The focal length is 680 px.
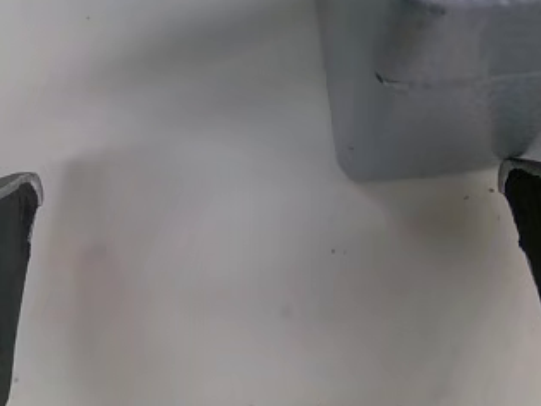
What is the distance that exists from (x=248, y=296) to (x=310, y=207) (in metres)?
0.02

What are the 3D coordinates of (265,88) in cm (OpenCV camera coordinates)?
(-0.1, -2.1, 12.4)

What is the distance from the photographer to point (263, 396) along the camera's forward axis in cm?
11.3

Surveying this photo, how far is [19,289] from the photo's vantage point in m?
0.09

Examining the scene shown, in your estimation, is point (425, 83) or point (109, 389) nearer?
point (425, 83)

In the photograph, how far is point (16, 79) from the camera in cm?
12.6

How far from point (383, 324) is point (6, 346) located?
59 mm

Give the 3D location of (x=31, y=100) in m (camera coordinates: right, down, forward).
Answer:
(-0.046, -0.020, 0.125)

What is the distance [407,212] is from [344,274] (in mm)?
15

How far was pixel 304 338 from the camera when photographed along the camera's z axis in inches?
4.49

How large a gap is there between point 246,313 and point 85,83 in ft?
0.17

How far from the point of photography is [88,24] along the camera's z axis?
12.8 cm

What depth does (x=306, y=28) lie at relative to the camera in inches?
4.94

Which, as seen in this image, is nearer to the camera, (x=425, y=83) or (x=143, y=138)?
(x=425, y=83)

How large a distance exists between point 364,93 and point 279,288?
0.04 meters

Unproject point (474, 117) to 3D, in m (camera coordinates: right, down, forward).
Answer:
(0.026, -0.011, 0.089)

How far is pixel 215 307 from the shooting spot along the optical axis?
0.12 metres

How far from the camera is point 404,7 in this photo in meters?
0.06

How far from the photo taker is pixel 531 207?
0.10 metres

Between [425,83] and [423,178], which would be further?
[423,178]

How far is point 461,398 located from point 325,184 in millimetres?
40
